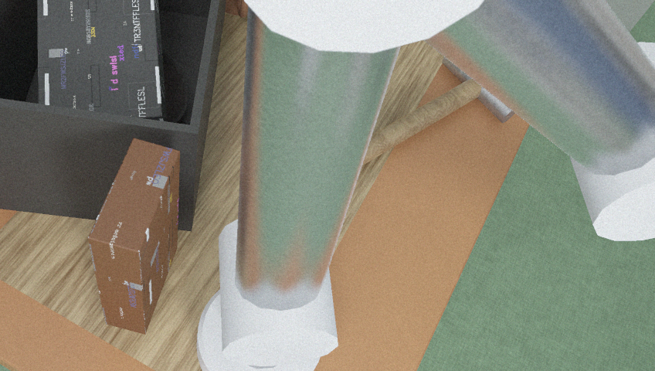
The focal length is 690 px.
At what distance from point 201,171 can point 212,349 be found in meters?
0.208

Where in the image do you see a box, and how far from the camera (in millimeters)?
[137,235], 492 millimeters

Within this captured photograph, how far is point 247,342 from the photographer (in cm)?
49.1

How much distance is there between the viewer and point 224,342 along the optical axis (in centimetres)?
50.1

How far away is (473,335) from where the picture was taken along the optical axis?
170.5cm

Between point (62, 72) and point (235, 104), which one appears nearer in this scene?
point (62, 72)

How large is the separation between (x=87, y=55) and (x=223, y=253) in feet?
0.722

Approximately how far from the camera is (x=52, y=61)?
59.3 centimetres

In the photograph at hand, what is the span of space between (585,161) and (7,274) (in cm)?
51.4

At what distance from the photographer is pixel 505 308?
69.38 inches

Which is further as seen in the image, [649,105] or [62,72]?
[62,72]

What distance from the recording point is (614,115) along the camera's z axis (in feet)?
1.108

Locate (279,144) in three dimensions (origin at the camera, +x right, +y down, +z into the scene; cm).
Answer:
(-2.2, -1.9, 31.5)

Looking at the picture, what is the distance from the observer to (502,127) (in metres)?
0.850

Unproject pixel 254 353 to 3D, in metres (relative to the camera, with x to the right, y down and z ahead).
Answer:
(-0.055, 0.126, 0.516)

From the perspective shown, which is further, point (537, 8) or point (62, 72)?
point (62, 72)

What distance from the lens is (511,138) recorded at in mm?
844

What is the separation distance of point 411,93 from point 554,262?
118.2 centimetres
